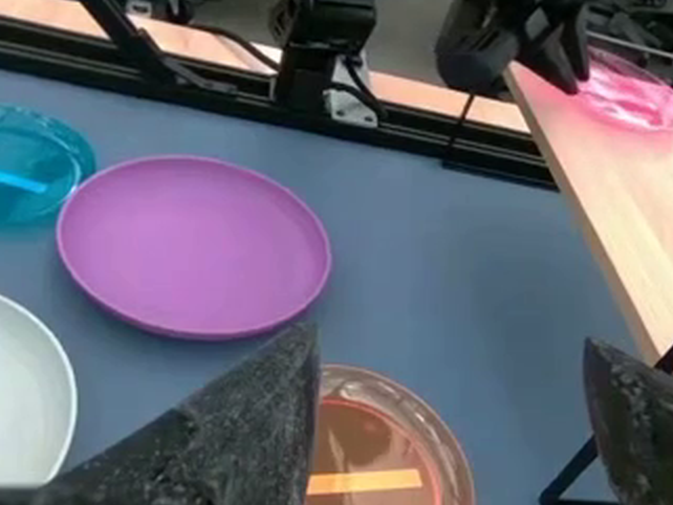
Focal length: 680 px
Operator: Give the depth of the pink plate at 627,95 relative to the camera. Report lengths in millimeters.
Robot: Somewhere near 603 millimeters.
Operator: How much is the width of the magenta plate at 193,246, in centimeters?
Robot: Best guess: 18.9 centimeters.
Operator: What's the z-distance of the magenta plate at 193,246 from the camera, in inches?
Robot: About 20.0 inches.
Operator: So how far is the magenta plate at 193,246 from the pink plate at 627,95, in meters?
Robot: About 0.394 meters.
